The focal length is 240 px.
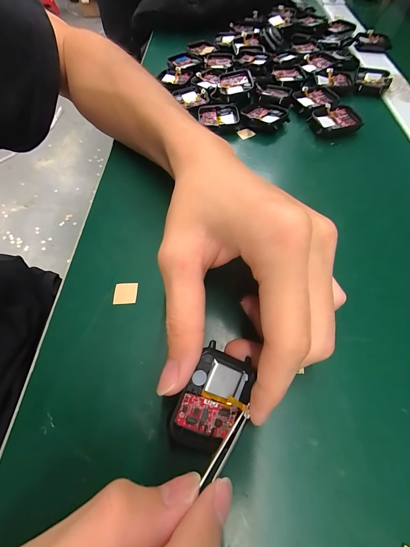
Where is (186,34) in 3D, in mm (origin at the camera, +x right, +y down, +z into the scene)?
(-29, -383, 381)

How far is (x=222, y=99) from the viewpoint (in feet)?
0.845

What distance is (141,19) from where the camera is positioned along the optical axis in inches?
15.87

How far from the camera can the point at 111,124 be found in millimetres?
222

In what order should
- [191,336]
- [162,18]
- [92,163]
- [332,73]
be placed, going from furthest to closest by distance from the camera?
[92,163]
[162,18]
[332,73]
[191,336]

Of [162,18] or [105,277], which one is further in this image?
[162,18]

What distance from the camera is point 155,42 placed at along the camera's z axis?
0.436 meters

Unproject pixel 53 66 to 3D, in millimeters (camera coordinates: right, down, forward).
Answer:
(-144, -196, 224)

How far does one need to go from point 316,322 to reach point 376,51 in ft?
1.433

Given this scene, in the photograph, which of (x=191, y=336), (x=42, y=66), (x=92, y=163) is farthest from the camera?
(x=92, y=163)

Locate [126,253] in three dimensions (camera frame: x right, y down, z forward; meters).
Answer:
(-0.060, -0.015, 0.181)

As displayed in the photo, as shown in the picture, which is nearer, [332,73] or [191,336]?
[191,336]

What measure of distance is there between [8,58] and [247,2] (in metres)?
0.354

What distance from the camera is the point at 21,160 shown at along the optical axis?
137.5cm

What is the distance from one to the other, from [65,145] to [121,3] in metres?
1.134

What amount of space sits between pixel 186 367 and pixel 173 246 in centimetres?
5.8

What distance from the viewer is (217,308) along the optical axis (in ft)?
0.506

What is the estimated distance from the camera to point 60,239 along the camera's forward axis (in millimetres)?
1151

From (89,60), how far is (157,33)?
297mm

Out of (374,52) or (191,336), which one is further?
(374,52)

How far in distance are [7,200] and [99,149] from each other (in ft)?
1.925

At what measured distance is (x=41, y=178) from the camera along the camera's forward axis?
1.343 metres

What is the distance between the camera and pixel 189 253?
0.118 m
